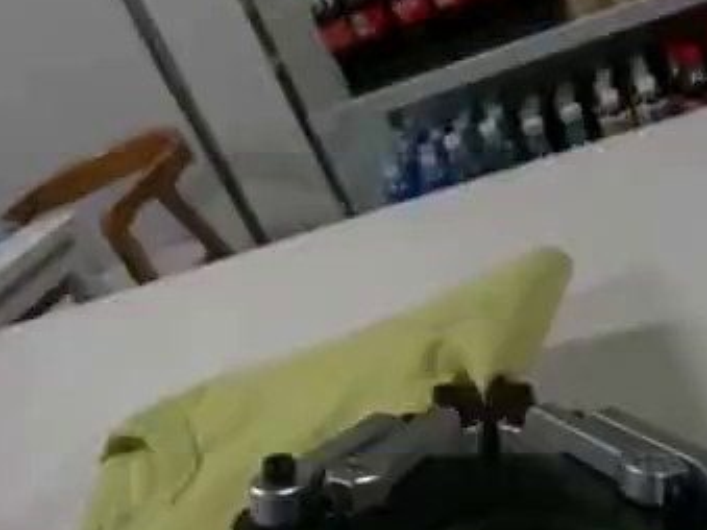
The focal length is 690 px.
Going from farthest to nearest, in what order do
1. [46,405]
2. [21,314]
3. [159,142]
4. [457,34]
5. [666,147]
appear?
1. [159,142]
2. [457,34]
3. [21,314]
4. [46,405]
5. [666,147]

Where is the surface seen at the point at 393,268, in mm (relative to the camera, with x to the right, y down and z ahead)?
(28, 2, 473)

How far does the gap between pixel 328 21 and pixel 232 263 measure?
78.5 cm

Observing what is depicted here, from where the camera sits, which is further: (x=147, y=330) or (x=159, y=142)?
(x=159, y=142)

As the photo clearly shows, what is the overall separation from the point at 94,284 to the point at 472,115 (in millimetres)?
760

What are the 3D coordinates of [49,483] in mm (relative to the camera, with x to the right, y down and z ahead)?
(-176, 128, 440)

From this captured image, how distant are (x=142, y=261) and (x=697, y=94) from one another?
1123mm

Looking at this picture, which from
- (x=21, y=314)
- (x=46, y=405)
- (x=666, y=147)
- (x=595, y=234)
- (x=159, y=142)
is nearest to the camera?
(x=595, y=234)

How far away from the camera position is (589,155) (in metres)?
0.482

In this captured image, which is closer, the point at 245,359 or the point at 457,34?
the point at 245,359

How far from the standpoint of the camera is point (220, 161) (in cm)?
214.6

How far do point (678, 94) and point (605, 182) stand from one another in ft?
2.783

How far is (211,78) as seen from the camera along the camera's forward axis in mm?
2032

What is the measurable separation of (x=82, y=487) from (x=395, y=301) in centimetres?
20.4

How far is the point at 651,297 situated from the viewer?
0.317 m

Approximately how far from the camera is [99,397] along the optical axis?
51.0 centimetres

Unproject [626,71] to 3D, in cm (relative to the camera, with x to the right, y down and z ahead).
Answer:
(52.1, -36.9, 124.8)

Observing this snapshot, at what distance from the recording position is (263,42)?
118.6cm

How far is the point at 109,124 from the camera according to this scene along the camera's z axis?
221.6cm

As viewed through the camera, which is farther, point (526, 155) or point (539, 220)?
point (526, 155)

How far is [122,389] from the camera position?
506 millimetres

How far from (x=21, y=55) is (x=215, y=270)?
187.2cm

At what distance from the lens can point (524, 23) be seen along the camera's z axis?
3.869 ft
